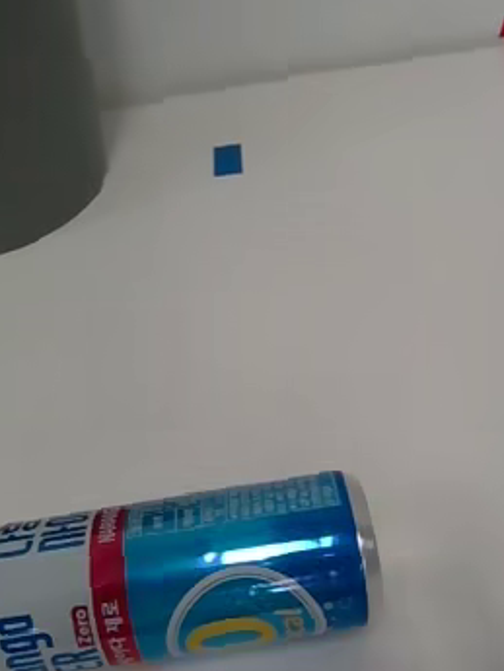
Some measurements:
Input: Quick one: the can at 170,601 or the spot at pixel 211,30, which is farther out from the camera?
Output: The spot at pixel 211,30
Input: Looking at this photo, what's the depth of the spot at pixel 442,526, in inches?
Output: 11.7 inches
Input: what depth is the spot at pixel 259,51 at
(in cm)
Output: 56.9 centimeters
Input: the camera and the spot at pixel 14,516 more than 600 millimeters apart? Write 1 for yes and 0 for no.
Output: 0
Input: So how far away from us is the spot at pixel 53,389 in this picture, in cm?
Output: 37.2 centimeters
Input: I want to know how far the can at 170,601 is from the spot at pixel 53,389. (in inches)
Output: 6.2 inches
